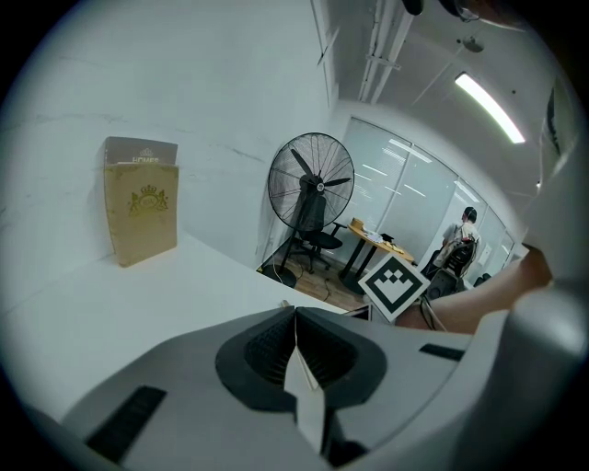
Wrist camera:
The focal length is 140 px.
The distance between the lens and the point at (x=354, y=116) is 1.75 m.
Of the point at (x=215, y=263) and the point at (x=361, y=203), the one in front from the camera's view is the point at (x=215, y=263).
The depth at the point at (x=376, y=155) is 1.87 m.
Of the pair the point at (x=227, y=168) and the point at (x=316, y=261), the one farther out is the point at (x=316, y=261).
The estimated depth of the point at (x=266, y=247) from the camera is 1.49 m.
The distance separating the point at (x=215, y=263) and the point at (x=316, y=261) is roughly 1.93 m.
